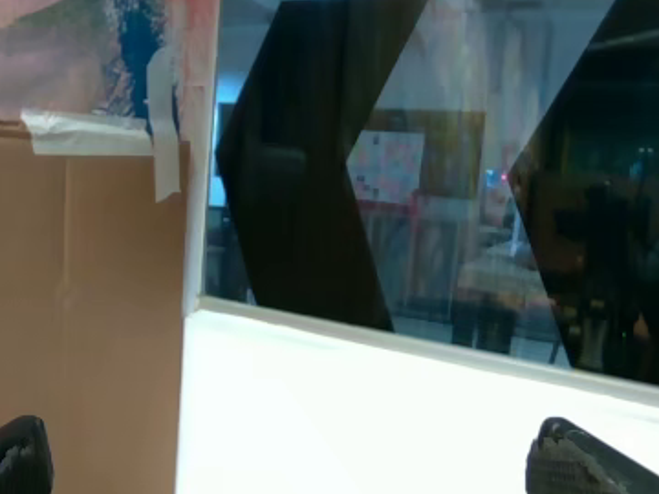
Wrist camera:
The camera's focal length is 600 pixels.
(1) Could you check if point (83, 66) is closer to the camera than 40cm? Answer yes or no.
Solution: no
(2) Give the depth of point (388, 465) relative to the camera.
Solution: 76.1cm
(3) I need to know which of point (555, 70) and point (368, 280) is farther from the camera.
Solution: point (368, 280)
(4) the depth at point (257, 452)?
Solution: 83.8cm
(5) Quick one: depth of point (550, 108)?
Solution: 67.2cm
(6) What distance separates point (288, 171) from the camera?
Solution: 80.8cm
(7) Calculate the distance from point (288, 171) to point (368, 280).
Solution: 18.4cm
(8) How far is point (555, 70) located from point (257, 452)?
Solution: 62.2cm
